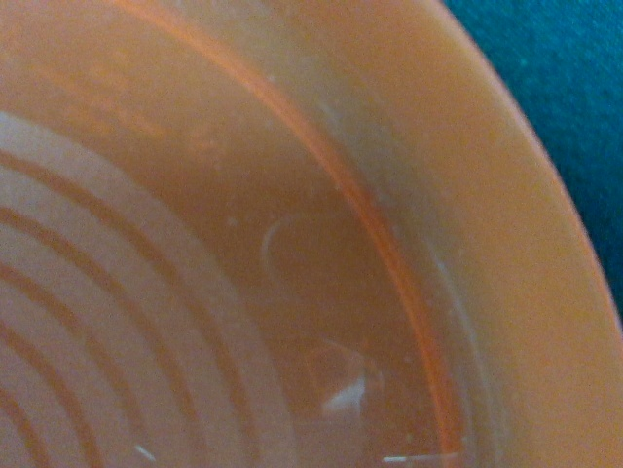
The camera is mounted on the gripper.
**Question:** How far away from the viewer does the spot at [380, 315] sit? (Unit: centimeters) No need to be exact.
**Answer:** The camera is 8 cm from the spot at [380, 315].

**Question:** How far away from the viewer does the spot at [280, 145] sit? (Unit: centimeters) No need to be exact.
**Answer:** The camera is 8 cm from the spot at [280, 145].

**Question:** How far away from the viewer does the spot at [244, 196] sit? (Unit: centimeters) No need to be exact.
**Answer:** The camera is 8 cm from the spot at [244, 196].

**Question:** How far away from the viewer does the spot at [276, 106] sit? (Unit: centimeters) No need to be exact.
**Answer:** The camera is 8 cm from the spot at [276, 106].

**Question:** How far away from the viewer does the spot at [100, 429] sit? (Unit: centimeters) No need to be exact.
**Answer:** The camera is 8 cm from the spot at [100, 429].

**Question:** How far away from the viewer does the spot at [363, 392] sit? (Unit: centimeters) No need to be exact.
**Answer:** The camera is 8 cm from the spot at [363, 392].

